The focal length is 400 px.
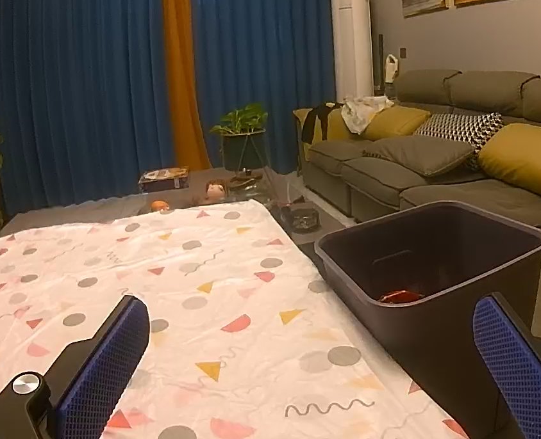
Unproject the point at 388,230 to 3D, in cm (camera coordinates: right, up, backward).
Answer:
(16.8, -1.7, -55.3)

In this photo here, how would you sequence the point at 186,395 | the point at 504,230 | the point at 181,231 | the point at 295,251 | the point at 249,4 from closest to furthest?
1. the point at 186,395
2. the point at 504,230
3. the point at 295,251
4. the point at 181,231
5. the point at 249,4

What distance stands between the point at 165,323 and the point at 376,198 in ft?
5.35

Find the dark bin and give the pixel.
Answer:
(441, 279)

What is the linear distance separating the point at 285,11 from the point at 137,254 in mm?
3272

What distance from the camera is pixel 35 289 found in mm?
525

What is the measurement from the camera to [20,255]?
0.65 meters

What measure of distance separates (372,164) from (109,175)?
90.14 inches

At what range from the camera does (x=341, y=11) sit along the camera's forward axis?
3140 mm

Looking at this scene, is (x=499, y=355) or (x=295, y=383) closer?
(x=499, y=355)

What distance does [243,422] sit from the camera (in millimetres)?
294

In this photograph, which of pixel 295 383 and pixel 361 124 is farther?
pixel 361 124

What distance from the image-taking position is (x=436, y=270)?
0.57 m

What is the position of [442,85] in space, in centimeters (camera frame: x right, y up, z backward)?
(114.9, 89.8, -237.7)

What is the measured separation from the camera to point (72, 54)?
9.486 ft

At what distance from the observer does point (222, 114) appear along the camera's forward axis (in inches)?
133.10

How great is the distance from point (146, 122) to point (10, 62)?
1.44 meters

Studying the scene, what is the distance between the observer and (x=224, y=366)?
0.36m
